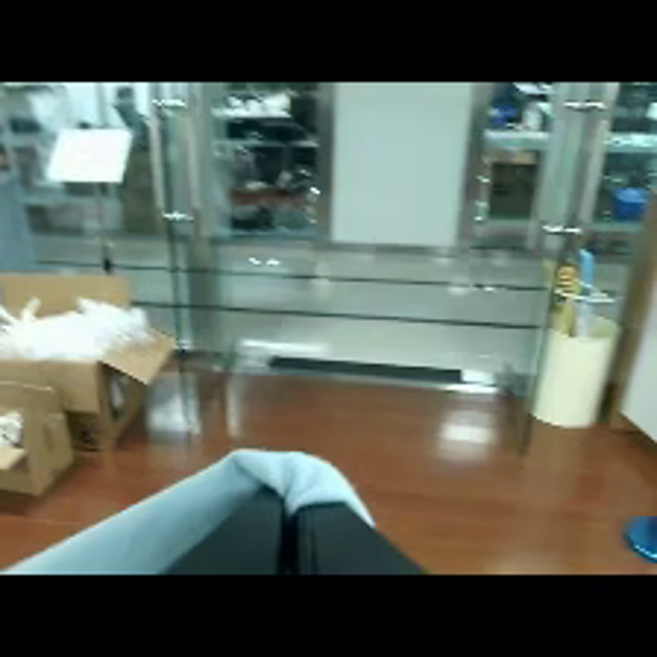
### What is the depth value of the surface at (x=42, y=544)? Roughly is fine. Answer in a sentence.
The camera is separated from the surface at (x=42, y=544) by 41 inches.

